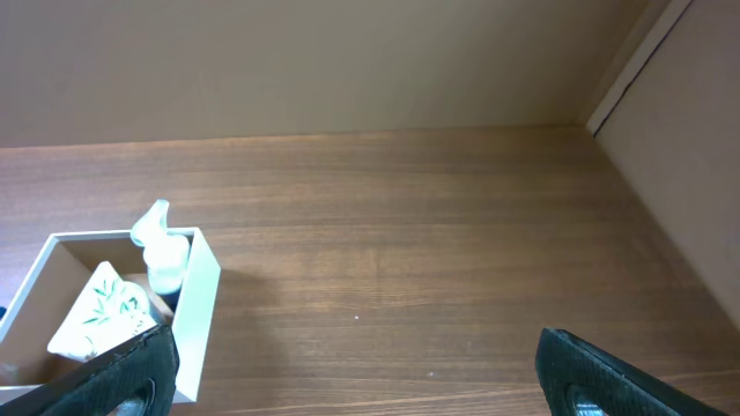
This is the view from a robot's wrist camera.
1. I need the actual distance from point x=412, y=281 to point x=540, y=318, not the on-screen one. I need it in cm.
18.4cm
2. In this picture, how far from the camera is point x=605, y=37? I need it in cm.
64.9cm
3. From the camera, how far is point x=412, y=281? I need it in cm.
55.2cm
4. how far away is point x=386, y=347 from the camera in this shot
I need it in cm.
48.9cm
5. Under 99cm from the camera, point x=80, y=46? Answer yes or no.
yes
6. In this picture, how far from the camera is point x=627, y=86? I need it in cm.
69.8cm
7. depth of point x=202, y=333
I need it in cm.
47.2cm
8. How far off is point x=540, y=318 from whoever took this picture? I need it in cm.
52.0cm
